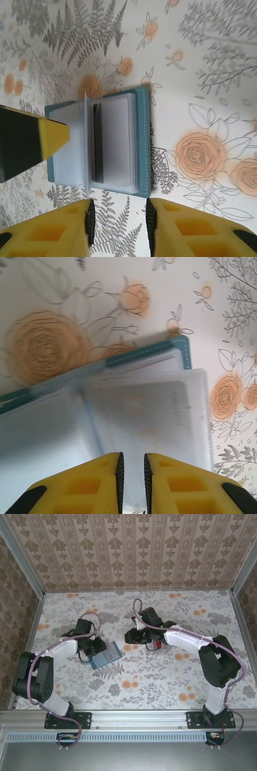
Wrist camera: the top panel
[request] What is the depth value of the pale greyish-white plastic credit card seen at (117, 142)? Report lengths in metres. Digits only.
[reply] 0.207
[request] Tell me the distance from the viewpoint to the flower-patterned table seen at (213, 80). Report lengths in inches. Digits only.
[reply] 6.7
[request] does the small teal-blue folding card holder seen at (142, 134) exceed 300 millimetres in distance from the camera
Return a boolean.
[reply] false
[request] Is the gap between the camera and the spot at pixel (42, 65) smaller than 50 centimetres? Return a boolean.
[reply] true
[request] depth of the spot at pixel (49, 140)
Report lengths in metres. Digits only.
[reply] 0.173
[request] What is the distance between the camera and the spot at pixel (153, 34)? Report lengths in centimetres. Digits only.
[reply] 20.2
